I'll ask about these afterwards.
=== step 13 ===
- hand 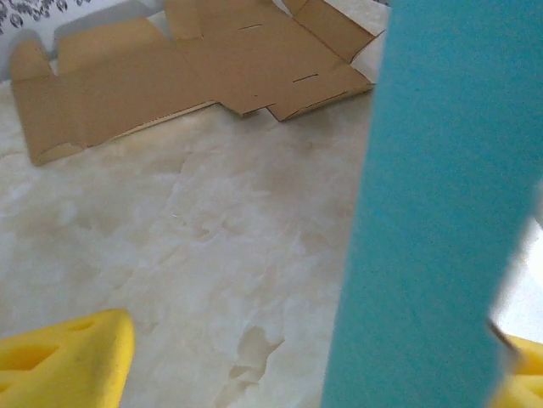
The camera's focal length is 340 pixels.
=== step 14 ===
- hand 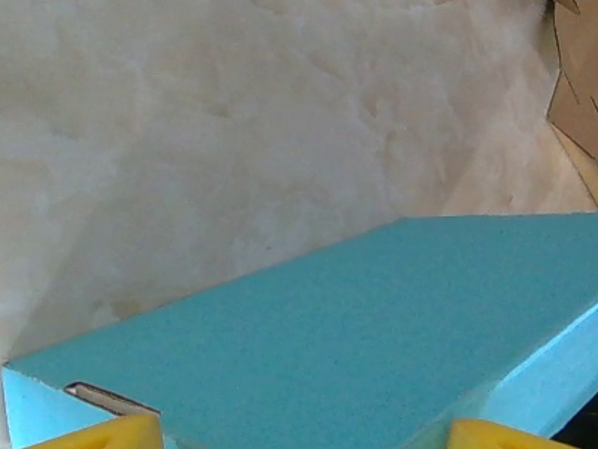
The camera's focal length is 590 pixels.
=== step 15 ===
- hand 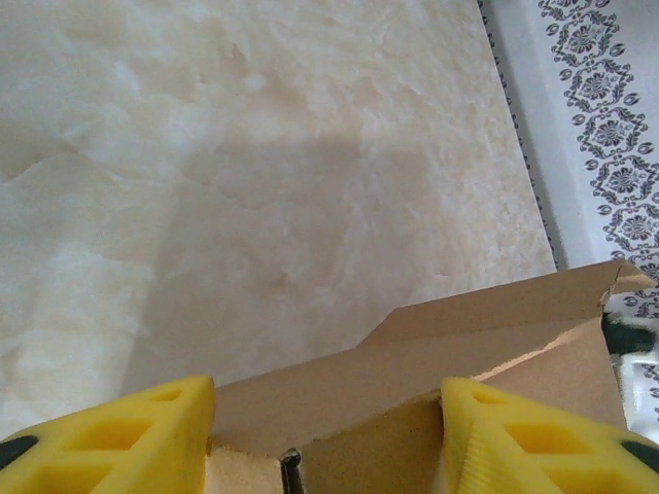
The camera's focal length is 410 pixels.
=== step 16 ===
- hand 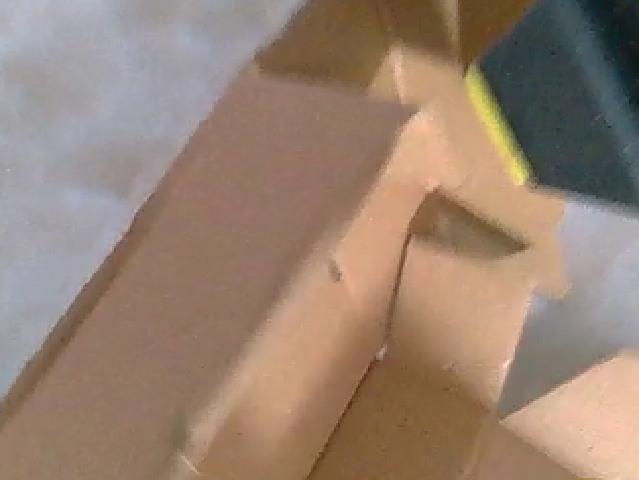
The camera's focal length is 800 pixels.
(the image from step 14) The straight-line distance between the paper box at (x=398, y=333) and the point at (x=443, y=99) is 8.1 inches.
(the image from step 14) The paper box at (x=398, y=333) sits 5.4 inches from the camera.
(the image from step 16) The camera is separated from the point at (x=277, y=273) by 6.6 inches.
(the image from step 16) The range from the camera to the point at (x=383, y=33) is 9.4 inches.
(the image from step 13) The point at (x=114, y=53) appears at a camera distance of 17.0 inches.
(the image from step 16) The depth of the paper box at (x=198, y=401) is 6.2 inches.
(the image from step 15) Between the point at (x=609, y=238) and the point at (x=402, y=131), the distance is 13.5 inches.
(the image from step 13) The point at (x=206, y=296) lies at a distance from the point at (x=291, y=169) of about 6.0 inches.
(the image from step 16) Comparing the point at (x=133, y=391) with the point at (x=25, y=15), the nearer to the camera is the point at (x=133, y=391).
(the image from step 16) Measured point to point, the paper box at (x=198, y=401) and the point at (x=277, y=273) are 1.2 inches apart.
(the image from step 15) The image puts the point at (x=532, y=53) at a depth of 20.8 inches.
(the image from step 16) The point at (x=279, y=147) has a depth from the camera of 7.3 inches.
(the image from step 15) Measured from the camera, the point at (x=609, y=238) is 19.9 inches away.
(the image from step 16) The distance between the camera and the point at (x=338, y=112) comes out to 7.3 inches.
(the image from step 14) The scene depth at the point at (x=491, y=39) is 13.4 inches.
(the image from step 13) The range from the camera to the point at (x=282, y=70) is 17.3 inches.
